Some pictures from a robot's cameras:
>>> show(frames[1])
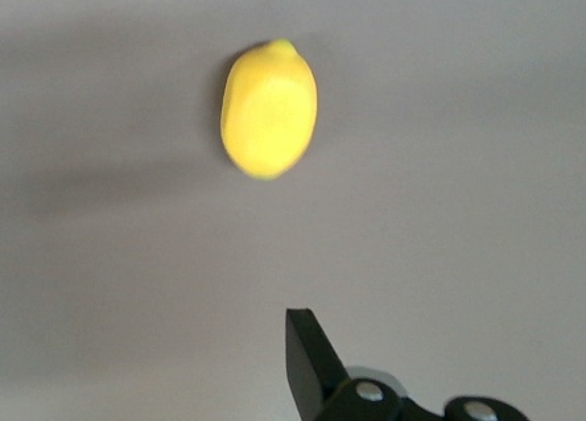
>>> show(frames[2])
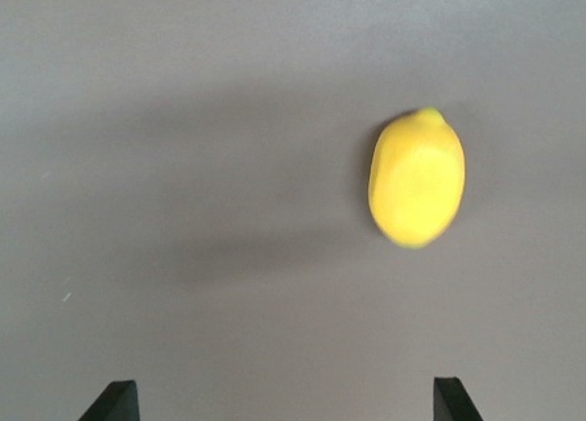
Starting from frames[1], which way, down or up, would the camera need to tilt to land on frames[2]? up
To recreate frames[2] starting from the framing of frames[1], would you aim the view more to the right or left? left
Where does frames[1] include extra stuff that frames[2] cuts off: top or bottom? bottom
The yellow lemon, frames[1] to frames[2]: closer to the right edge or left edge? right edge
